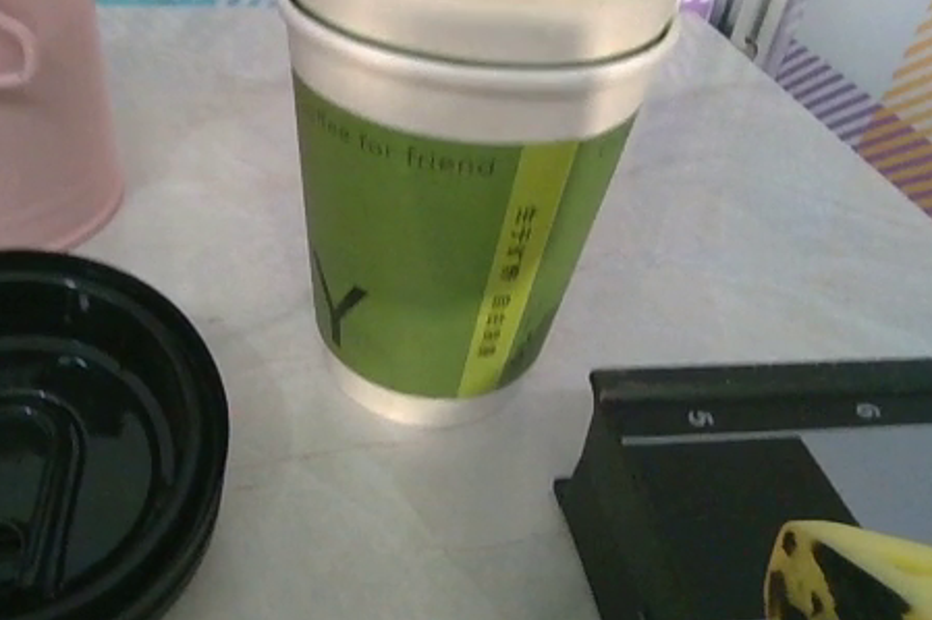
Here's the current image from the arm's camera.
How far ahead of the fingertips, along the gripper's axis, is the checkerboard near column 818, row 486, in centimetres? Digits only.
5.9
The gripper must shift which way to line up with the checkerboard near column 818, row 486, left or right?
right
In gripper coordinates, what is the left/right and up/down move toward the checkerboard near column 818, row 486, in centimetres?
right 9.2 and down 4.0
